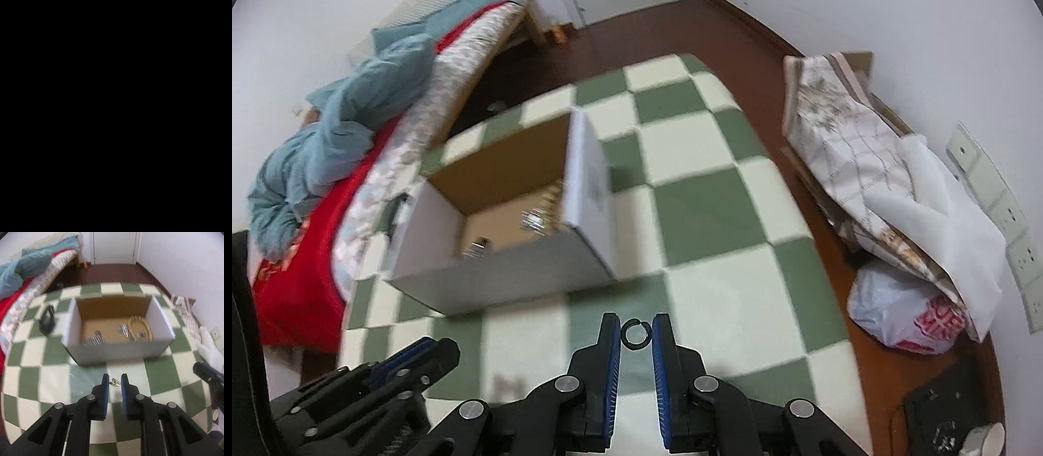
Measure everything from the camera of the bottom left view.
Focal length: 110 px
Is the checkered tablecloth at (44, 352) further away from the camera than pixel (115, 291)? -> No.
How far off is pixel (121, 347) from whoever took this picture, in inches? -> 6.4 inches.
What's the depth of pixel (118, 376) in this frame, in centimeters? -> 19.2 centimeters.
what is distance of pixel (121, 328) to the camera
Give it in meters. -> 0.250 meters.
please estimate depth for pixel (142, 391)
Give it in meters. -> 0.178 meters.
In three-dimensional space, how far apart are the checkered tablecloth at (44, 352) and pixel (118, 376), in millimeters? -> 178 millimeters.
